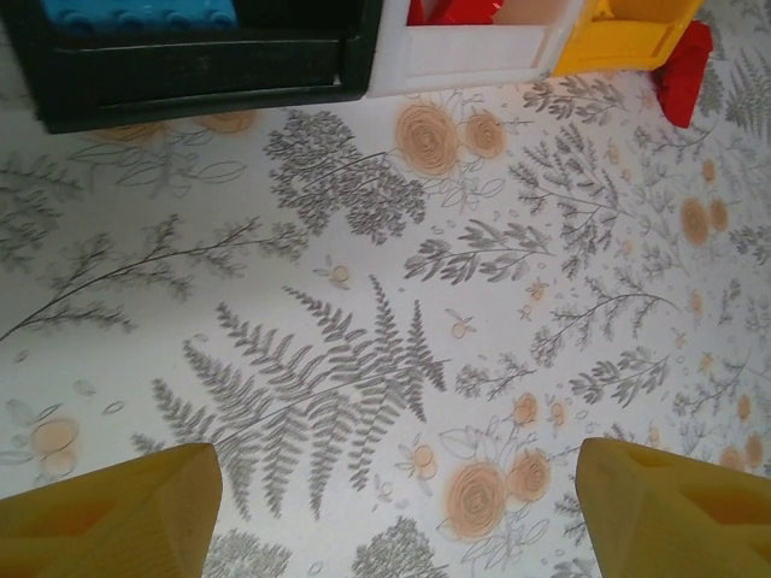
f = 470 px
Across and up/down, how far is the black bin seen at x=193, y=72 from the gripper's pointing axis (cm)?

6.9 cm to the left; 6.9 cm up

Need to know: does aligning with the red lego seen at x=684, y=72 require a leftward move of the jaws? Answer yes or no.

no

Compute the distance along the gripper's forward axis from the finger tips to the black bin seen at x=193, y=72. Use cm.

10.6 cm

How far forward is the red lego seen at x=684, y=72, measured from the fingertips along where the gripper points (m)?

0.317 m

